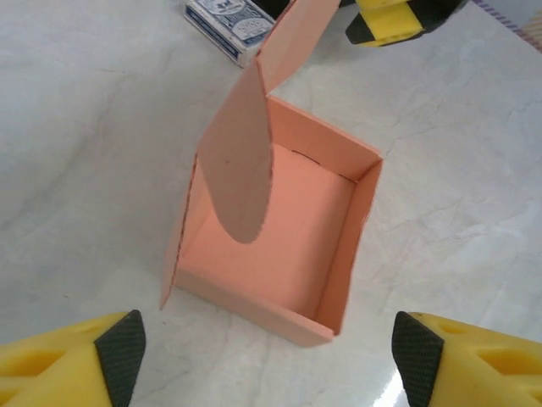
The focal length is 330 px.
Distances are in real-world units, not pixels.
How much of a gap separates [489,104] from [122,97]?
16.76 inches

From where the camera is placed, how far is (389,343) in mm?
231

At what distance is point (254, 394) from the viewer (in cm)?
19.4

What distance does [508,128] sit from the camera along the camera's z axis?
0.40 meters

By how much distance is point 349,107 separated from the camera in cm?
34.0

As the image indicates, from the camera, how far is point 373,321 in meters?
0.23

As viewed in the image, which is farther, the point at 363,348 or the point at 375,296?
the point at 375,296

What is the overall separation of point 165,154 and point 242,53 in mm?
131

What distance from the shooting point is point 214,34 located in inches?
12.78

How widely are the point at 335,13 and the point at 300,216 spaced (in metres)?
0.31

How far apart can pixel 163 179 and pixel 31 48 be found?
163 mm

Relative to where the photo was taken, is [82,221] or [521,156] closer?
[82,221]

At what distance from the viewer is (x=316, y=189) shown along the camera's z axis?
27.7 cm

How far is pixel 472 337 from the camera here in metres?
0.07

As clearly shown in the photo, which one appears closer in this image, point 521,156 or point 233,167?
point 233,167

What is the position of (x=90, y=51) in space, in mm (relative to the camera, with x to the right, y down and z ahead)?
(-154, -134, 287)

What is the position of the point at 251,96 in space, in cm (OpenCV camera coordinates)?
(-0.3, -2.2, 6.8)

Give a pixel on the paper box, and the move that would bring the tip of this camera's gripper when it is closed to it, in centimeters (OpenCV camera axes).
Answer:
(279, 246), offset (0.9, -0.5, 15.0)

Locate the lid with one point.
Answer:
(241,161)
